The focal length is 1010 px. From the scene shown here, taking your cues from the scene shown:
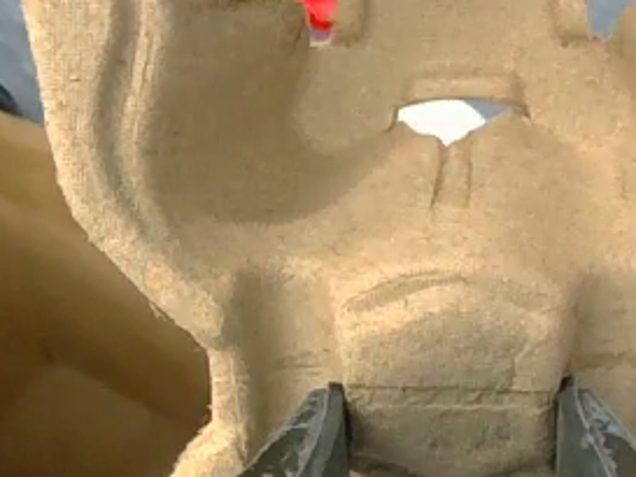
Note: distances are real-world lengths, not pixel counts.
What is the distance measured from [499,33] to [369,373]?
0.06m

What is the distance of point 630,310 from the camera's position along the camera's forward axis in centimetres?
13.5

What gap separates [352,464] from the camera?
14.2cm

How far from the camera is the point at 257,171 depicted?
0.15 meters

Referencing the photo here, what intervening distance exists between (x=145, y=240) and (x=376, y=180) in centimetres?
3.6

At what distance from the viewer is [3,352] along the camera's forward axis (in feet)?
1.62

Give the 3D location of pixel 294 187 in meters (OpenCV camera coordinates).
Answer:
(-0.003, -0.007, 0.153)

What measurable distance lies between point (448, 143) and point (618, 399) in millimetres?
49

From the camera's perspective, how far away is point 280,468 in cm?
10.9

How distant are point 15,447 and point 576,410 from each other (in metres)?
0.42

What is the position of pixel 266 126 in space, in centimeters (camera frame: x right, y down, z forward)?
(-0.7, -1.7, 15.5)

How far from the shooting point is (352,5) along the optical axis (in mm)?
160

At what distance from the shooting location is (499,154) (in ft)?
0.50

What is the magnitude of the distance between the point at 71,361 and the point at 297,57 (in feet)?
1.26

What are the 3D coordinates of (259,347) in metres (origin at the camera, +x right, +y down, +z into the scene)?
(-0.008, 0.016, 0.146)

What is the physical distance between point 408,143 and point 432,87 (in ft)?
0.03

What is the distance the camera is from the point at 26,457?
49.9cm

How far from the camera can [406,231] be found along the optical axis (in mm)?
145
